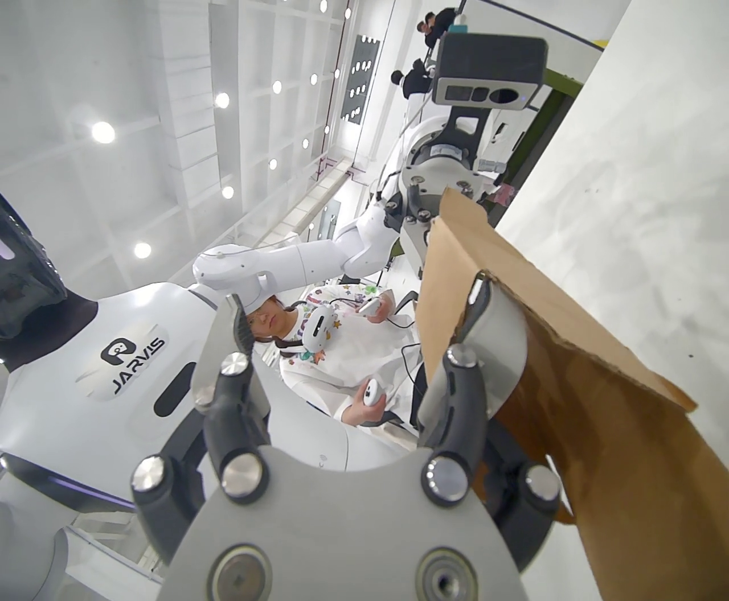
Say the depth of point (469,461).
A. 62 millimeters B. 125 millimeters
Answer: A
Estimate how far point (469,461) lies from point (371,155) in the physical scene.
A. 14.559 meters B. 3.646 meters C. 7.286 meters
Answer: C
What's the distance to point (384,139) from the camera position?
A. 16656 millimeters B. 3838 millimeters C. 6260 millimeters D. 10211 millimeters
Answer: C
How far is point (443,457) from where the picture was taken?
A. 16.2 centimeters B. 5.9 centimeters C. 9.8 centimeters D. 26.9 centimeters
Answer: B
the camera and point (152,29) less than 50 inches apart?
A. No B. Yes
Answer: A
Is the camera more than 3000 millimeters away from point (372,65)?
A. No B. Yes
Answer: B
